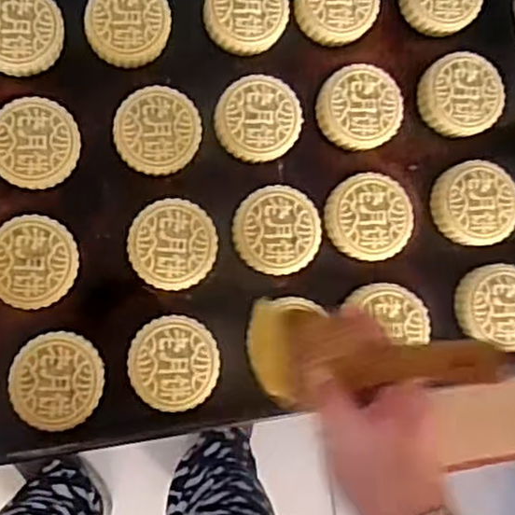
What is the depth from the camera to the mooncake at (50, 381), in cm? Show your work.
Opposite edges: (56, 331), (55, 432)
Physical size across the view ≈ 7.7 cm
Apparent size = sqrt((56 - 55)^2 + (432 - 331)^2) = 101 px
Focal length ≈ 680 px
Depth = focal length * physical size / apparent size = 680 * 7.7 / 101 = 51.8 cm
